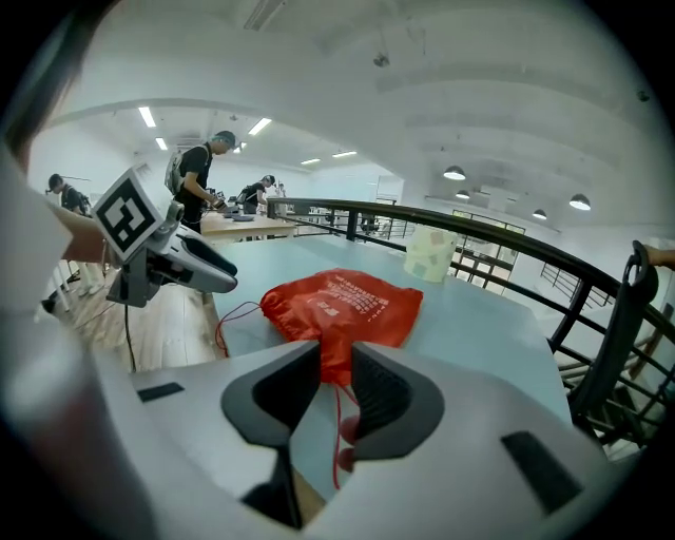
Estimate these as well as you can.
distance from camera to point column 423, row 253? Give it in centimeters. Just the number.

52.1

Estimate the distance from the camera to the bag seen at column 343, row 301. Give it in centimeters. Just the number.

32.0

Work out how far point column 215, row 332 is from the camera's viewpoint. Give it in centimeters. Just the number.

21.3

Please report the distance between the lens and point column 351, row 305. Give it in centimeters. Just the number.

30.9

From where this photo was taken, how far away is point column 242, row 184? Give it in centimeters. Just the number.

478.2

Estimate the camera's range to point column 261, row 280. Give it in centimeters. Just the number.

40.7

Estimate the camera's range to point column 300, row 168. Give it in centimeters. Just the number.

592.7

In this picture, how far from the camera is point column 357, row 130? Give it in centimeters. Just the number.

260.4

